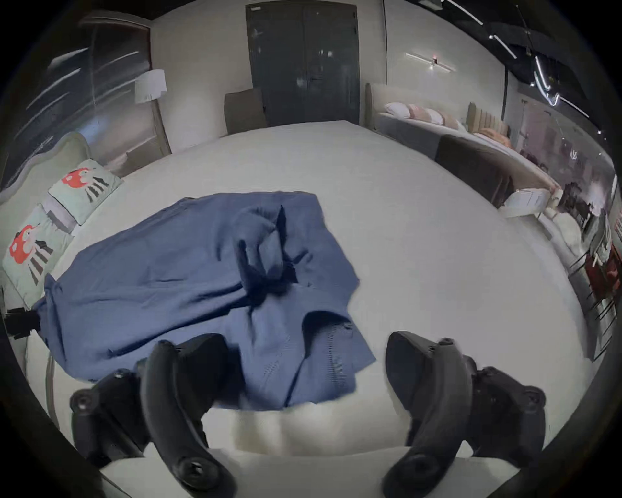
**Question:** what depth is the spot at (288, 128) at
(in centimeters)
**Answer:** The spot at (288, 128) sits about 79.3 cm away.

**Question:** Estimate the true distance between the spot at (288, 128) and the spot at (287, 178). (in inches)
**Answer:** approx 26.2 in

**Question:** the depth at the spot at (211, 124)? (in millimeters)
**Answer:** I'd say 1832 mm.

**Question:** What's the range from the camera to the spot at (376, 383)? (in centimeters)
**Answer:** 10.1 cm, roughly.

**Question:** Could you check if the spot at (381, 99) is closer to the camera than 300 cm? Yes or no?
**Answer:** Yes.

